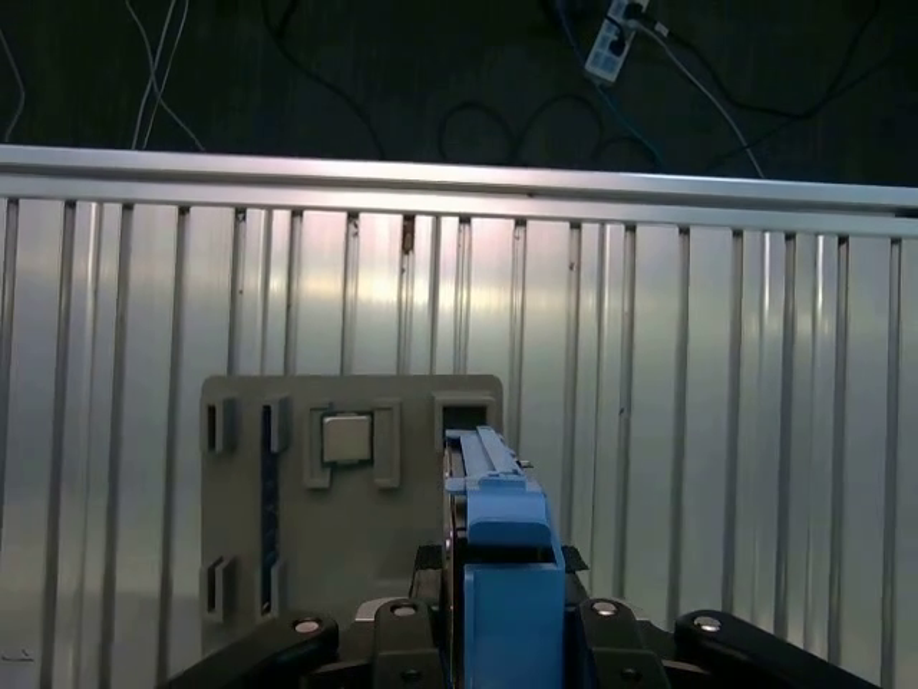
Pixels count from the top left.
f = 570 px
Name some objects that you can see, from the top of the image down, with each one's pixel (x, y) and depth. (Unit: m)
white power strip: [610, 49]; 1.250 m
gray plastic board: [320, 494]; 0.391 m

